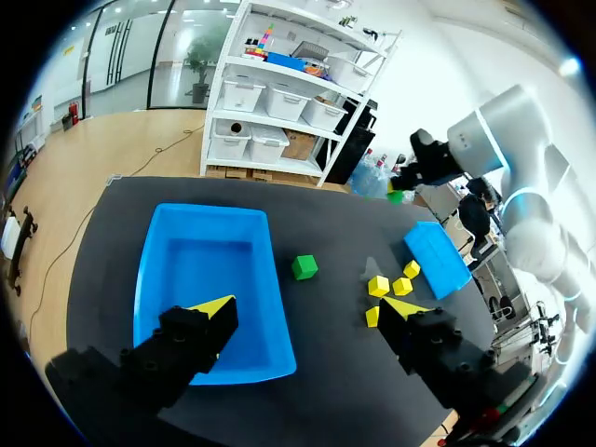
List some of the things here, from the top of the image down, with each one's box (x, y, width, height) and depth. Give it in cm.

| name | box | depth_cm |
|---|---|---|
| white plastic storage bin | [327, 56, 45, 36] | 110.1 |
| white metal shelf | [226, 56, 136, 45] | 116.5 |
| white plastic storage bin | [223, 74, 42, 38] | 105.1 |
| white plastic storage bin | [265, 83, 45, 38] | 120.3 |
| white plastic storage bin | [302, 99, 45, 32] | 134.6 |
| white metal shelf | [212, 100, 130, 41] | 120.6 |
| white plastic storage bin | [210, 119, 41, 40] | 131.3 |
| white plastic storage bin | [249, 125, 41, 39] | 143.9 |
| cardboard box | [281, 129, 36, 31] | 169.3 |
| white metal shelf | [207, 151, 115, 26] | 180.8 |
| large blue tray | [133, 204, 163, 181] | 27.1 |
| small blue bin | [404, 222, 67, 78] | 40.8 |
| green cube | [291, 255, 27, 25] | 31.2 |
| yellow cube | [403, 260, 17, 19] | 42.2 |
| yellow cube | [368, 276, 22, 21] | 34.1 |
| yellow cube | [392, 278, 21, 18] | 36.8 |
| yellow cube | [365, 306, 15, 22] | 30.6 |

